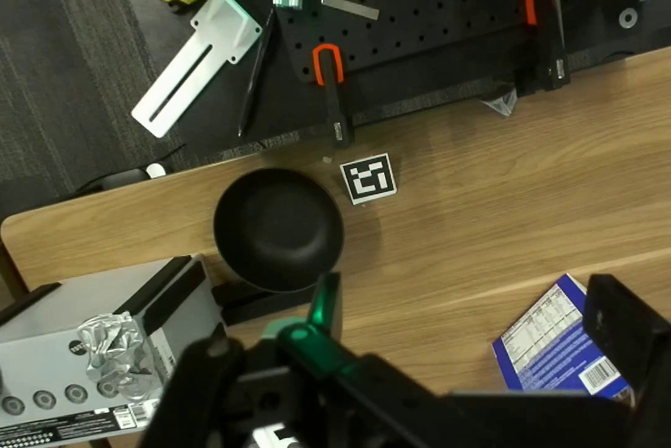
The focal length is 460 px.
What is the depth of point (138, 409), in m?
0.515
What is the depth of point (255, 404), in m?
0.111
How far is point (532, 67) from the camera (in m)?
0.569
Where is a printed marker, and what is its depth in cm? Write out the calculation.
Location: (368, 178)
Edge pixels: (345, 185), (392, 173)
Apparent size = √((392 − 345)² + (185 − 173)²) = 49 px
Real size ≈ 6.7 cm
Distance = focal length × real size / apparent size = 460 × 6.7 / 49 = 62.9 cm
